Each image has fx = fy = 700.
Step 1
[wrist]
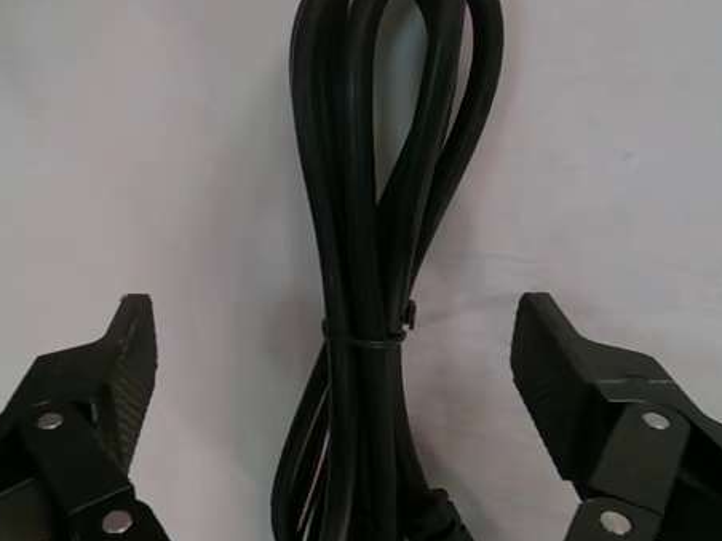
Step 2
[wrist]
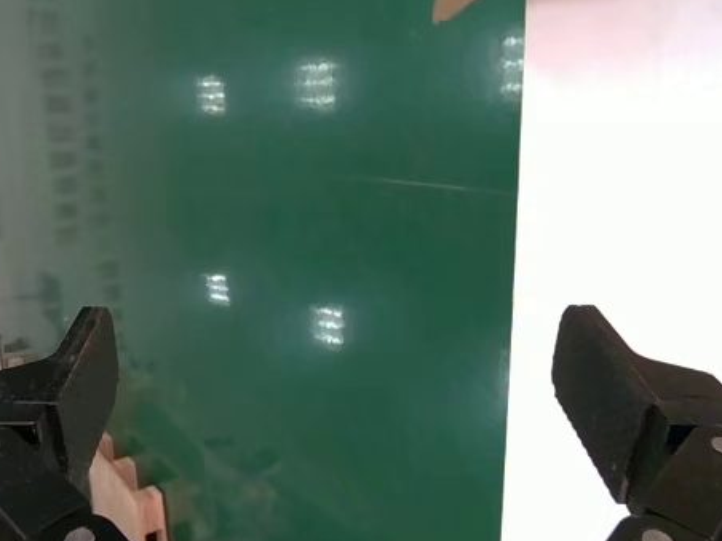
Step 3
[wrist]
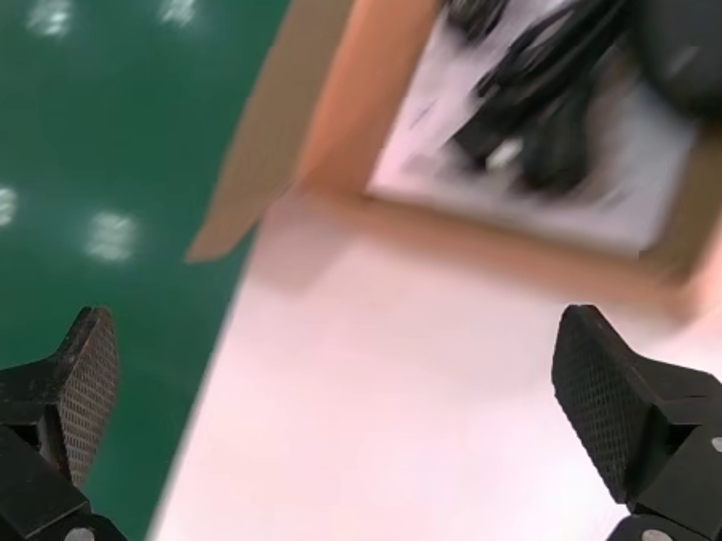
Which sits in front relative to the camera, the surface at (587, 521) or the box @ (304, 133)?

the surface at (587, 521)

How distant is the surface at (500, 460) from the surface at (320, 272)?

about 141 millimetres

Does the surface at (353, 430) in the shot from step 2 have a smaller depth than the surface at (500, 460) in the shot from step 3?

no

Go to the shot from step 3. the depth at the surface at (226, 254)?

about 436 millimetres

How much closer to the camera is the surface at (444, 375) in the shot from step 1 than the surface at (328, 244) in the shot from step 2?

305 millimetres

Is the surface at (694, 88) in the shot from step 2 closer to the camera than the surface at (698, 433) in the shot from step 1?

no

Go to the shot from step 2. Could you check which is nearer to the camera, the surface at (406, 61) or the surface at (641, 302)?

the surface at (641, 302)

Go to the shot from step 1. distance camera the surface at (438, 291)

about 186 millimetres

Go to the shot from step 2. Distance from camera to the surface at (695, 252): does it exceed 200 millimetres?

yes

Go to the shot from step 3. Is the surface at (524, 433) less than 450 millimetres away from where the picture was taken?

yes

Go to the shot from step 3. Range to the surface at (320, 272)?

about 389 millimetres

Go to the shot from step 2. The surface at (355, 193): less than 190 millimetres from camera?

no

